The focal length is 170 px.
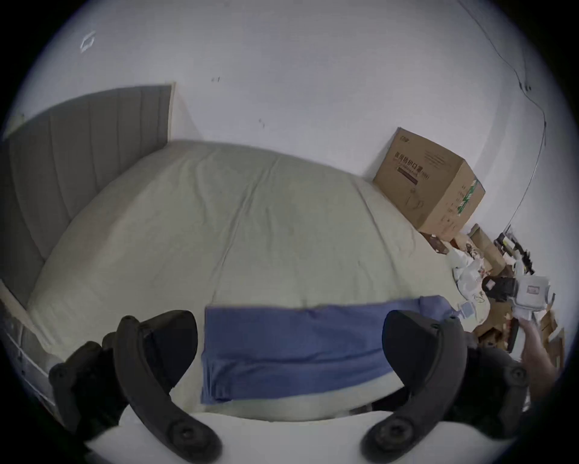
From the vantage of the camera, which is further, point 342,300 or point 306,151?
point 306,151

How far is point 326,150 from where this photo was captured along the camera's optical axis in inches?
41.47

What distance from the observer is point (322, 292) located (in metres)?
0.34

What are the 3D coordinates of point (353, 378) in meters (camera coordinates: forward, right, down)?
(0.213, 0.110, 0.251)

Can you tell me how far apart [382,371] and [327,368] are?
0.12 meters

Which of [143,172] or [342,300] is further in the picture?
[143,172]

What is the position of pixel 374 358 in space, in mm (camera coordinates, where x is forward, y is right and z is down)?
(245, 164, 240)

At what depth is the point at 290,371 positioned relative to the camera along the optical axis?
0.684 ft

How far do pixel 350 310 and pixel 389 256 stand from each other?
297mm

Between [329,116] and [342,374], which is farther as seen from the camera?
[329,116]

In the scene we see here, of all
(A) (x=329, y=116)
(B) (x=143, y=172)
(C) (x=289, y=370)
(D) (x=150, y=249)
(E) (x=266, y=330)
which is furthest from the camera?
(A) (x=329, y=116)

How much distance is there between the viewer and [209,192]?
491 mm

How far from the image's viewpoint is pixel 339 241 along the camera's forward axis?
490 millimetres

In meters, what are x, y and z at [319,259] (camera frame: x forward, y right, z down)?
(0.414, 0.073, 0.064)

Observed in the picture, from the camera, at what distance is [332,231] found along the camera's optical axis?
20.54 inches

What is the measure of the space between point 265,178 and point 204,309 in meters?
0.54

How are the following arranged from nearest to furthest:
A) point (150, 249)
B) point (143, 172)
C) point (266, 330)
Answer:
1. point (266, 330)
2. point (150, 249)
3. point (143, 172)

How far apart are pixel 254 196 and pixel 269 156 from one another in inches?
18.78

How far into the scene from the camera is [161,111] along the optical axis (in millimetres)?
593

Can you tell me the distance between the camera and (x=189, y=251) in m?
0.32

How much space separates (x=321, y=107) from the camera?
0.85 m

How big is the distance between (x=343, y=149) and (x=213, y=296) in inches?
45.56

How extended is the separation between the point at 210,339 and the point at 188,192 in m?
0.42
